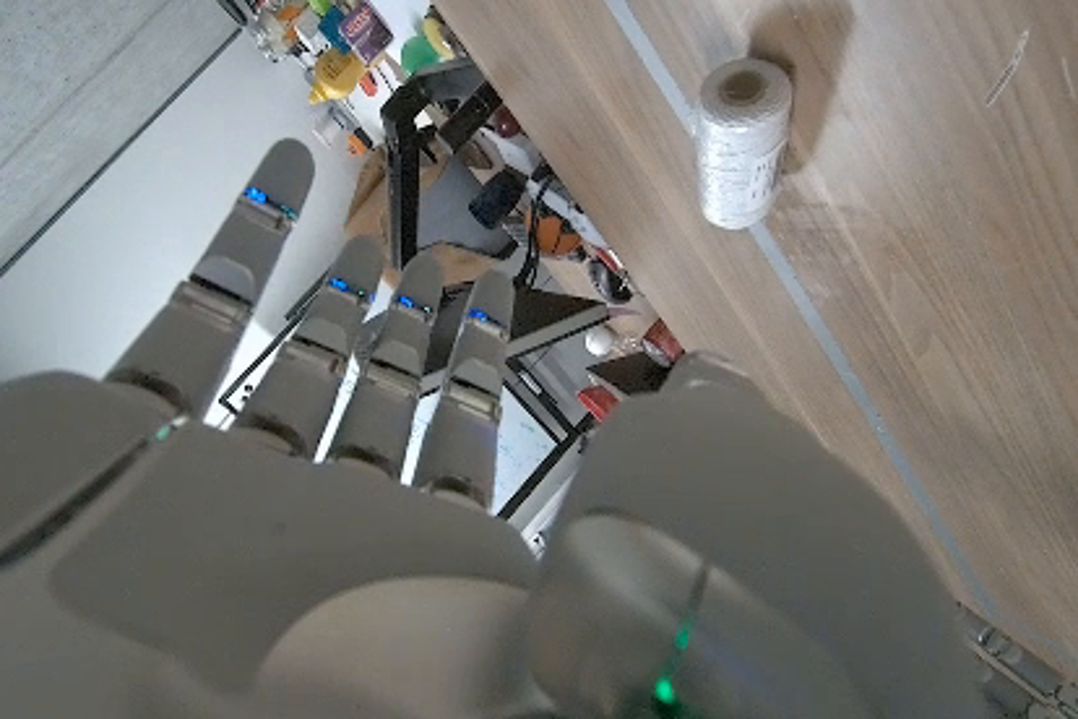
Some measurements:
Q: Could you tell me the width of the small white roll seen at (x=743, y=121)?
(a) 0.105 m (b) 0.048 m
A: b
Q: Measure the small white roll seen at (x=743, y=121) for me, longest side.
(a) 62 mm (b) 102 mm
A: b
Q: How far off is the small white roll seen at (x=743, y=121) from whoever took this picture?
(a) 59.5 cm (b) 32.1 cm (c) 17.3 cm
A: b
